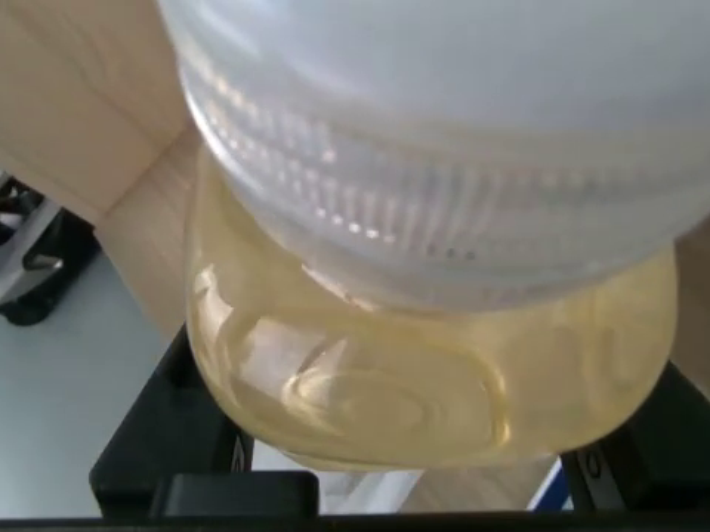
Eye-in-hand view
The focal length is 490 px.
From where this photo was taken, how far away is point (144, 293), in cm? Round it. 53
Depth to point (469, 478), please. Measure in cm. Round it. 33
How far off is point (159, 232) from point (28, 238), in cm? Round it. 124
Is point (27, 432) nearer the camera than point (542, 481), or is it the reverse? point (542, 481)
